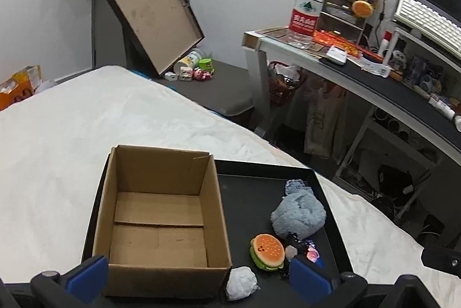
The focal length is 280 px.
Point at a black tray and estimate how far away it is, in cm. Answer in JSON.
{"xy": [263, 192], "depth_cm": 53.0}
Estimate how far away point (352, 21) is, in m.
0.625
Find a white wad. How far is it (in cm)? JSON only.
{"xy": [241, 282], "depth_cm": 35.9}
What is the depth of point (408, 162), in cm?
82.8
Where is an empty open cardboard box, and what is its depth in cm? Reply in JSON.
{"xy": [162, 218], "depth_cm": 44.0}
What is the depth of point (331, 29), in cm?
68.5
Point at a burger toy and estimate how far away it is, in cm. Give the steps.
Location: (266, 251)
Edges: (249, 252), (285, 252)
Apparent size = 285 - 249 = 36 px
Physical size ~ 5.5 cm
Depth = focal length * physical size / apparent size = 280 * 5.5 / 36 = 42.8 cm
